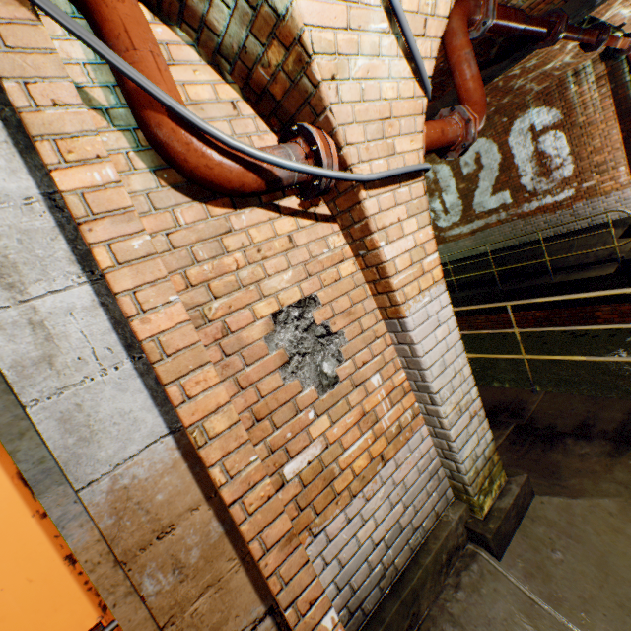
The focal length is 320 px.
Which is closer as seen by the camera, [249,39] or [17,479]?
[17,479]

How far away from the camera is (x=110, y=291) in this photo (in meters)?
1.22

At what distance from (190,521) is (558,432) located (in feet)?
12.0

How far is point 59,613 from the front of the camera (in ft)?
3.53

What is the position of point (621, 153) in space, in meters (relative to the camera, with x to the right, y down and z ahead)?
(7.28, -3.86, 7.50)

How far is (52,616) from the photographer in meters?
1.07

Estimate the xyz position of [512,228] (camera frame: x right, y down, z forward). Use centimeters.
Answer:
(618, -274, 991)

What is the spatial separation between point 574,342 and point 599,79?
6.16 meters

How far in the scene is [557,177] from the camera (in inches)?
338

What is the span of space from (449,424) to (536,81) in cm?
963

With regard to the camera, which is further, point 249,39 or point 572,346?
point 572,346

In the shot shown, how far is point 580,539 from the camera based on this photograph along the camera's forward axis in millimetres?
2180

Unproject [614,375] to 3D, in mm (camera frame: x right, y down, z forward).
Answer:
(7143, 1424, 7531)

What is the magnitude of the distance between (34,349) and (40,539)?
25.3 inches

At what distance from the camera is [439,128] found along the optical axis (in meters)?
2.32

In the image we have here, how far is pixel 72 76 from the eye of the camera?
1.28 meters

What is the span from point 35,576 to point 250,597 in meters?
0.83

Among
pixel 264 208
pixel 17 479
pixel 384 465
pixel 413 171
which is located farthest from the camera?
pixel 384 465

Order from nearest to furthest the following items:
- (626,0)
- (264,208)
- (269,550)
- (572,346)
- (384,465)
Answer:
(269,550) < (264,208) < (384,465) < (626,0) < (572,346)

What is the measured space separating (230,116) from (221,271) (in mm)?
822

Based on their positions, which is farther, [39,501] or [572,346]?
[572,346]

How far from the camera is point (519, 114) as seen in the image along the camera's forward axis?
863 centimetres

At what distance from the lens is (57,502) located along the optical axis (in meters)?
1.06
